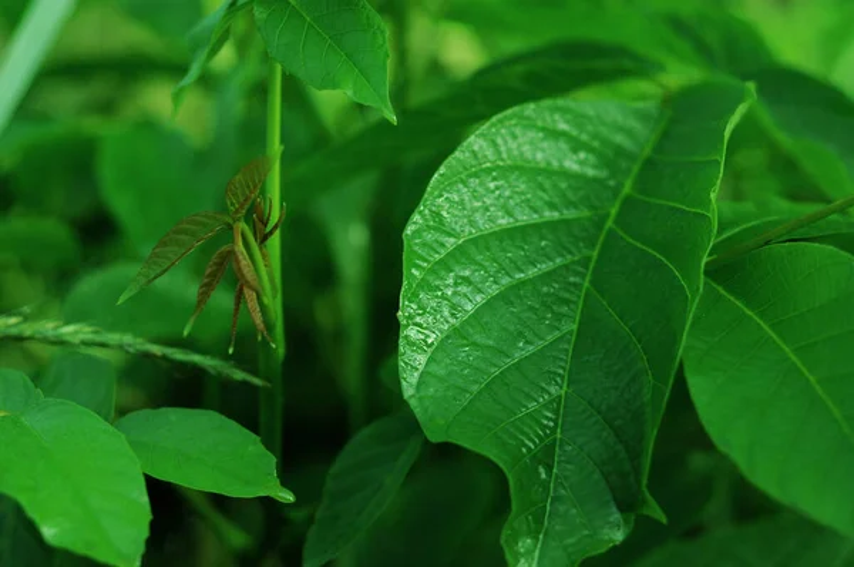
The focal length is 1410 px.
Input: Camera distance of the brown leaflet at pixel [175, 247]?
a) 304 millimetres b) 467 millimetres c) 198 millimetres
Output: a
Input: Please tell me how long the brown leaflet at pixel [175, 247] is.
a) 42 millimetres b) 30 millimetres c) 60 millimetres
Output: b
Input: Length of the narrow leaf at pixel [202, 452]?
a) 41 millimetres b) 23 millimetres c) 13 millimetres d) 73 millimetres
Output: a
